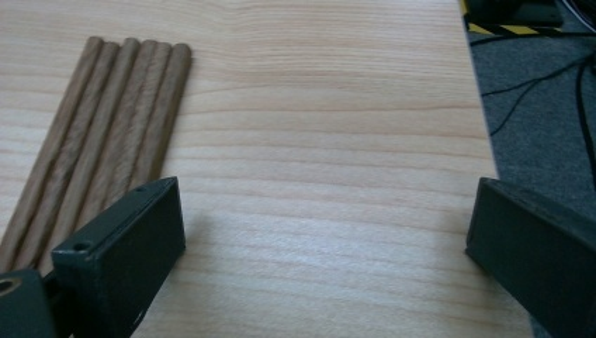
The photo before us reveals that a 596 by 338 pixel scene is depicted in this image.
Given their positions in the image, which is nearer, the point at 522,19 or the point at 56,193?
the point at 56,193

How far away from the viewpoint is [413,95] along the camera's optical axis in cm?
12.4

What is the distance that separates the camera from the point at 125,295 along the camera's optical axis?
0.06 metres

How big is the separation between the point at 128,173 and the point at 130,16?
0.09 metres

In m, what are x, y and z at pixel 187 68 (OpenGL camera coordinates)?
(-0.046, 0.042, -0.128)

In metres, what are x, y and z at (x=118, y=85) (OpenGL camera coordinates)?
(-0.071, 0.033, -0.121)

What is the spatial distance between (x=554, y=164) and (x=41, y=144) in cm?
103.0

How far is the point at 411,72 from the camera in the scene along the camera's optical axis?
0.13 meters

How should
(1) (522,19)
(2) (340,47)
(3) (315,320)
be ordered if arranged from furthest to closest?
(1) (522,19), (2) (340,47), (3) (315,320)

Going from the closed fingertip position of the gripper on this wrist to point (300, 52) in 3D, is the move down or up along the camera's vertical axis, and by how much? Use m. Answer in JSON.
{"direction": "up", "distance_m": 0.058}

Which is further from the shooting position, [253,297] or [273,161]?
[273,161]

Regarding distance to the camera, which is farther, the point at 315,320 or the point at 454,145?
the point at 454,145

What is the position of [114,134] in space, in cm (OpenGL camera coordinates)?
(-6.6, 1.2, -10.9)

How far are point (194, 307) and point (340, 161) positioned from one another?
0.07m

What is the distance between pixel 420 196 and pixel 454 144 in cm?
2.6

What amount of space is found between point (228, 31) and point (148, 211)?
0.10 m

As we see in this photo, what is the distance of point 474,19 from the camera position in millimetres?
1043

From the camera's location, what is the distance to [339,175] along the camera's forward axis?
0.11 meters

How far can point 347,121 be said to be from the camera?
0.390ft

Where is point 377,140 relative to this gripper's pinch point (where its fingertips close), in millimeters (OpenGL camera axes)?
(21, 17, -2)

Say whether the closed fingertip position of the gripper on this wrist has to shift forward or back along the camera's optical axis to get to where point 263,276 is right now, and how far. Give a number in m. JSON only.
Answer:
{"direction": "back", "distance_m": 0.019}

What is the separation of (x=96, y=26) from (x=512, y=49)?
1.19 metres

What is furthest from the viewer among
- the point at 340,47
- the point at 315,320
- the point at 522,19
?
the point at 522,19

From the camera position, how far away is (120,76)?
12.2 cm

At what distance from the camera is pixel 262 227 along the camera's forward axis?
0.10 metres

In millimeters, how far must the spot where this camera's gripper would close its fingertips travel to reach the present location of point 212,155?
41

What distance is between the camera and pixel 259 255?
96mm
